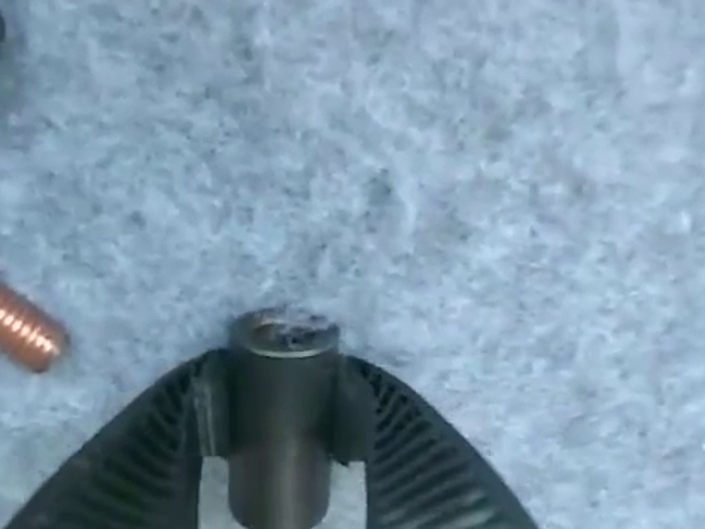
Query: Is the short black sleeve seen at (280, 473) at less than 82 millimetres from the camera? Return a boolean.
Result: false
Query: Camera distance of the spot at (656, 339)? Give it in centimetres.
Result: 13.4 centimetres
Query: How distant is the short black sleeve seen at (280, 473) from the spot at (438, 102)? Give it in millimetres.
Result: 69 millimetres
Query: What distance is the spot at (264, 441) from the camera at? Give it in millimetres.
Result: 114 millimetres
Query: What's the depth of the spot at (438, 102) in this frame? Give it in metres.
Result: 0.115 metres
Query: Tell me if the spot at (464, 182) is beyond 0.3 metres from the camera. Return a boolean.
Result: false
